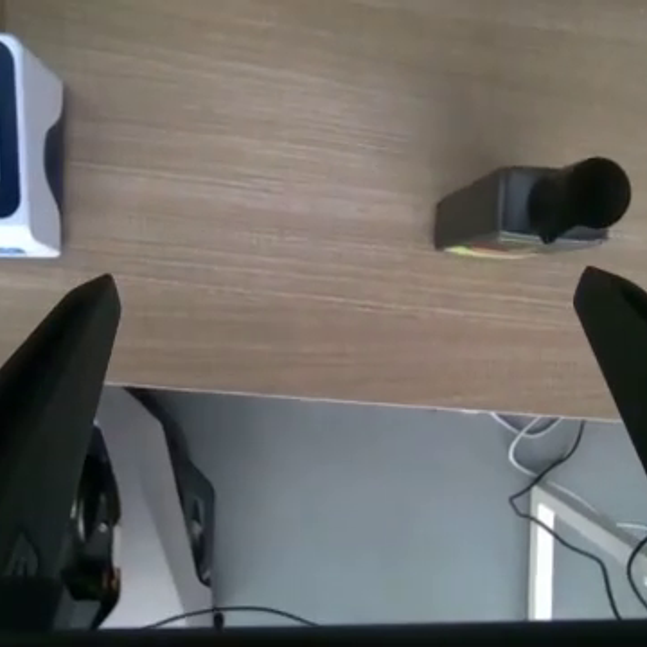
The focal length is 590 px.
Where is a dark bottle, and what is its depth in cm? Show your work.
Pixel: (534, 209)
Endpoints: (527, 167), (537, 252)
Apparent size = sqrt((537 - 527)^2 + (252 - 167)^2) = 86 px
Real size ≈ 4.1 cm
Distance from the camera = focal length * real size / apparent size = 590 * 4.1 / 86 = 28.1 cm
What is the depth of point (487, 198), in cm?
28.7
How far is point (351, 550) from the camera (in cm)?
112.5
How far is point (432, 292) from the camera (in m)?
0.37
